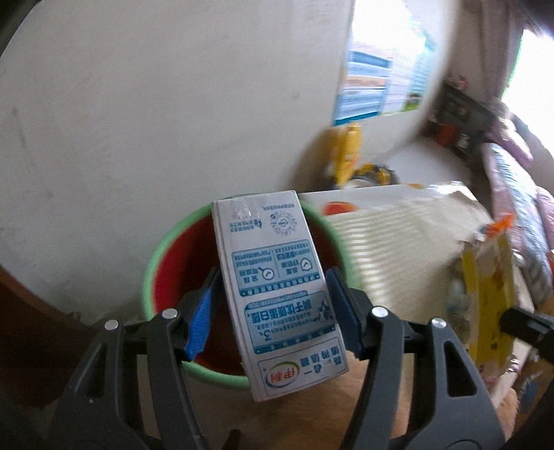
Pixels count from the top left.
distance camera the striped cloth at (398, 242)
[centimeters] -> Around 30.1 centimetres.
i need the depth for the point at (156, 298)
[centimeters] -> Around 20.2 centimetres.
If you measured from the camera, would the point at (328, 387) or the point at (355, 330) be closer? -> The point at (355, 330).
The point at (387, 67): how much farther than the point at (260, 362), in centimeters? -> Around 55.6 centimetres.
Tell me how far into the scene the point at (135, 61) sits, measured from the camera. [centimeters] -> Around 20.5 centimetres.
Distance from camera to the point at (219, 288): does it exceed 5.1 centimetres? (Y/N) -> Y.
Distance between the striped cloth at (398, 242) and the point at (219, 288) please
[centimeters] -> Around 29.9 centimetres.
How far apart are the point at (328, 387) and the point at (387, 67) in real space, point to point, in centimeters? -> Around 101.7 centimetres.
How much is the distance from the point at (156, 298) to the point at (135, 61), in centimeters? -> Around 33.9 centimetres.
